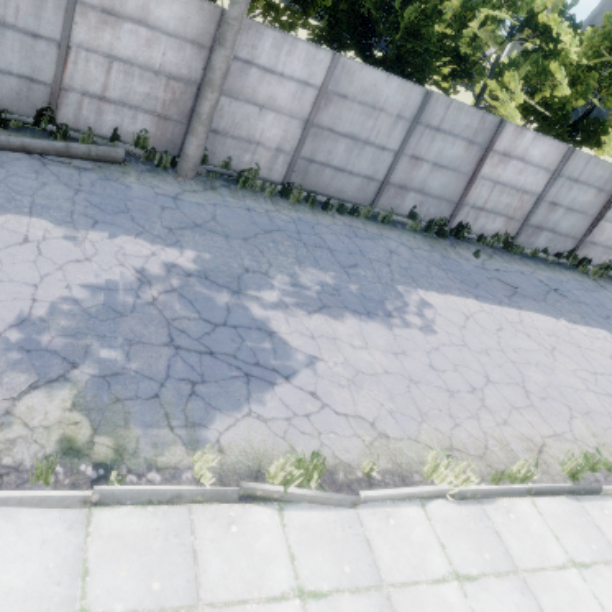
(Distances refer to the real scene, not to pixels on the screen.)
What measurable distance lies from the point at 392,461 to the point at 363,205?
9418 millimetres

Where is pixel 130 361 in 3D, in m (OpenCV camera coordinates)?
(-2.28, 0.69, 7.01)

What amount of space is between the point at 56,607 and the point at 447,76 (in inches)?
670

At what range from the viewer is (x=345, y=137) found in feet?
45.2

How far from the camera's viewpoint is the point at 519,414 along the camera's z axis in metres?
9.63

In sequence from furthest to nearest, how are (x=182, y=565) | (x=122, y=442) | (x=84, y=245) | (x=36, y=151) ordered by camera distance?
(x=36, y=151), (x=84, y=245), (x=122, y=442), (x=182, y=565)

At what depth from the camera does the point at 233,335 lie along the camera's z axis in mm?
8253

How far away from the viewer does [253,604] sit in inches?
207

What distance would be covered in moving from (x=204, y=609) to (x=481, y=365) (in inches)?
283

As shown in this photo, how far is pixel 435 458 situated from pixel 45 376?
5.32m

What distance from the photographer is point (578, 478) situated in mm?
8573

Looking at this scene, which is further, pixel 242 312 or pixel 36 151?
pixel 36 151

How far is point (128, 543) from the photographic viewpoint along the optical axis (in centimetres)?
523

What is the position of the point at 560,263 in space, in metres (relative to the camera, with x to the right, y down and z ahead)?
(9.05, -1.59, 18.49)

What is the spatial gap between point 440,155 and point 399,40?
146 inches

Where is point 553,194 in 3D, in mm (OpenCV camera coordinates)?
(8273, -3771, 17077)

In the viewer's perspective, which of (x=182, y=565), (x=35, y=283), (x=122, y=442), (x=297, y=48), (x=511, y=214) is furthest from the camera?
(x=511, y=214)

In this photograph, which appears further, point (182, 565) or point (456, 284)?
point (456, 284)

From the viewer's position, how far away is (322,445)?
282 inches

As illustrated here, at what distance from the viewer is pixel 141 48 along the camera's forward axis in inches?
438

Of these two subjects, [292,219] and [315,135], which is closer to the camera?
[292,219]

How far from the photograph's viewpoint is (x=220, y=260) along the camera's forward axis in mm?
9872

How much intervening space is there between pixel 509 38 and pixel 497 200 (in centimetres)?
495
